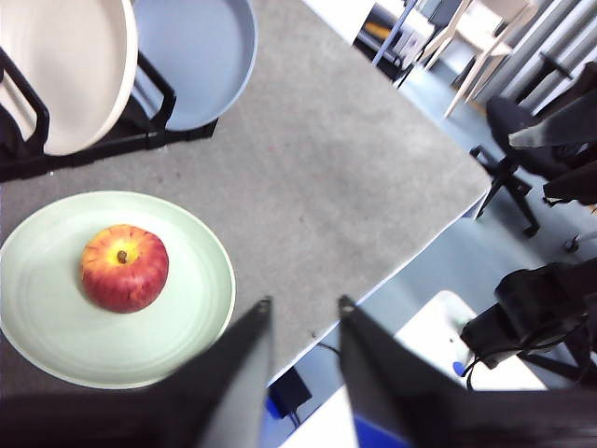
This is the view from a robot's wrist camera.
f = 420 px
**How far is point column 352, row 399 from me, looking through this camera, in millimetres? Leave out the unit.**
110

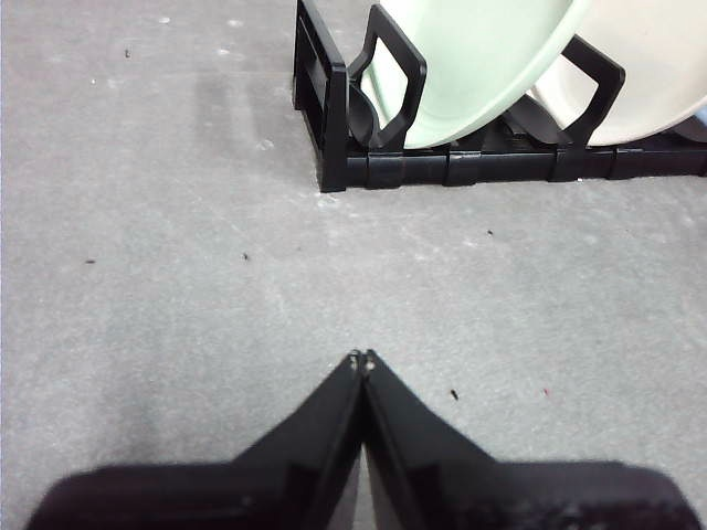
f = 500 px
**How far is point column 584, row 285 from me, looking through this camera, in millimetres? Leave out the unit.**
276

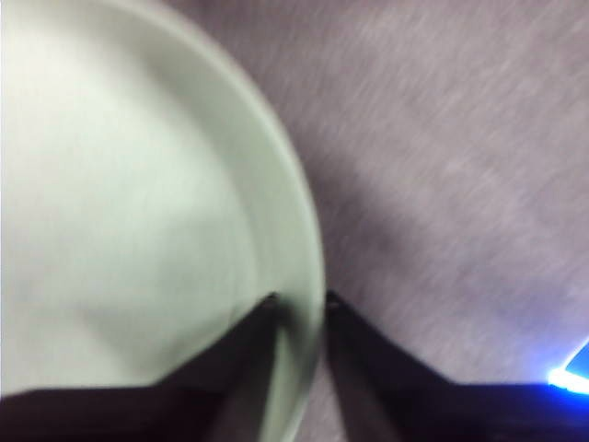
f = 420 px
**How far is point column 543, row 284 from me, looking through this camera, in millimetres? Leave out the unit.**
151

